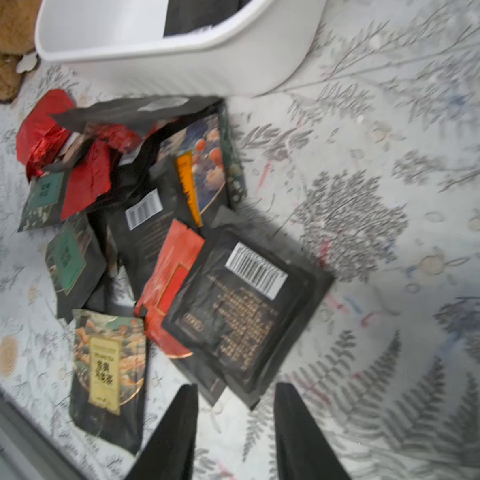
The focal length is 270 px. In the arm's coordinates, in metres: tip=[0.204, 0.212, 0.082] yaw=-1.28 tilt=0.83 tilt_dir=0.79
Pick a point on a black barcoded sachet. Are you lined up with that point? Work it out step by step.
Black barcoded sachet: pixel (241, 302)
Going straight down, the gripper lands at: (293, 367)
Error right in the image ≈ -0.027 m
Error up in the image ≈ 0.033 m
Image right, in the arm's axes = (cos(yaw), sin(yaw)) = (cos(-1.28), sin(-1.28)) = (0.287, -0.958)
Image up, in the arm's axes = (-sin(yaw), cos(yaw)) = (0.958, 0.287)
Move = error right × image right + error up × image up = -0.027 × (0.287, -0.958) + 0.033 × (0.958, 0.287) = (0.024, 0.035) m
Target = tip + move = (0.204, 0.212) + (0.024, 0.035) = (0.228, 0.247) m
Length of the move = √(0.024² + 0.035²) = 0.042 m
Lined up (within 0.02 m)? 0.042 ≥ 0.02, so no
